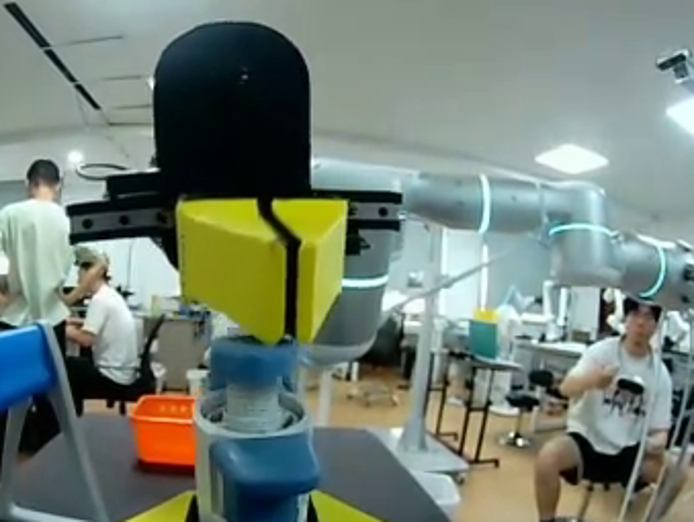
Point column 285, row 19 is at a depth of 2279 millimetres.
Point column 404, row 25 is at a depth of 2321 millimetres.
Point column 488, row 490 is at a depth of 2298 millimetres.
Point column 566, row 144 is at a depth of 3844 millimetres.
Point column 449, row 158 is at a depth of 4611 millimetres.
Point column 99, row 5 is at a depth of 1824 millimetres.
